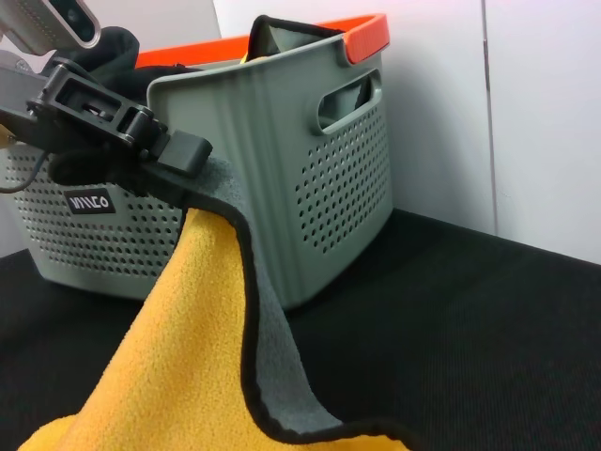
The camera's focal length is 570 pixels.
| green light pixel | No green light in view. |
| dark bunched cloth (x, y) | <114, 42> |
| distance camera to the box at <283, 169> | 40.7 cm. |
